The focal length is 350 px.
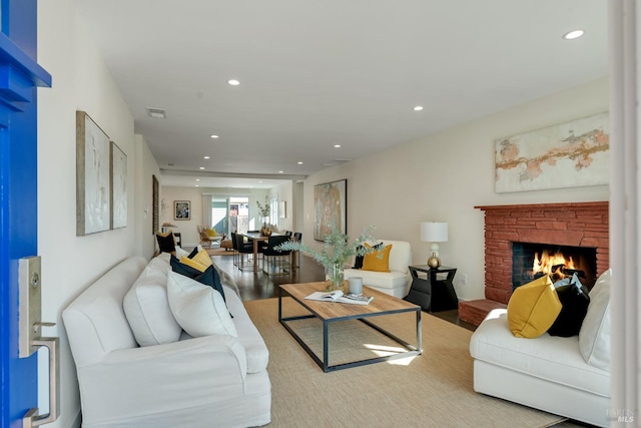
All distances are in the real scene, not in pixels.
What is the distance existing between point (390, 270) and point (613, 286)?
4882 millimetres

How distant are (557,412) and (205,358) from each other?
2085mm

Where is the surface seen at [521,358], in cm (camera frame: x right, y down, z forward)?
(125, 90, 220)

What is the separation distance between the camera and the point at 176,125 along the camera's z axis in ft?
15.3

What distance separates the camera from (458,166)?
4691mm

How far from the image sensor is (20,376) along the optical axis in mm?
812

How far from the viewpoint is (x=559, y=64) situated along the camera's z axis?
287 centimetres

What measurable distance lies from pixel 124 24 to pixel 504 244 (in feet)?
13.4

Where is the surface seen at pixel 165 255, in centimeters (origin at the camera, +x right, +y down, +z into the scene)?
(-181, 48, 412)

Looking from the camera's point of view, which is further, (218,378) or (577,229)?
(577,229)

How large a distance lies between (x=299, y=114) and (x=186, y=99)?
49.7 inches

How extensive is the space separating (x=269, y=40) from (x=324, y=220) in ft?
21.8

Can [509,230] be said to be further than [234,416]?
Yes

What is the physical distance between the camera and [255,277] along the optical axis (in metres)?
6.82

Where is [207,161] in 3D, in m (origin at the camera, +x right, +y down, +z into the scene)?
(-2.43, -1.12, 7.59)

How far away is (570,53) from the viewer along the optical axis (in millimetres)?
2684

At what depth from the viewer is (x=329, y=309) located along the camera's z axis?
3021mm

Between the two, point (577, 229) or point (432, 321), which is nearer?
point (577, 229)

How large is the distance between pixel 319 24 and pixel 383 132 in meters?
2.98

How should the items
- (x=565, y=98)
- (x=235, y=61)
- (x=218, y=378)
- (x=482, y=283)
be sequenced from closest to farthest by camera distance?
(x=218, y=378) → (x=235, y=61) → (x=565, y=98) → (x=482, y=283)

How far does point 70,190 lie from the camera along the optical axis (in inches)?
74.4

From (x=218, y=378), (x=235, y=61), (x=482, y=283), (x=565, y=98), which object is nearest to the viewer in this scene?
(x=218, y=378)

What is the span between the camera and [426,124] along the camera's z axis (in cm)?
466
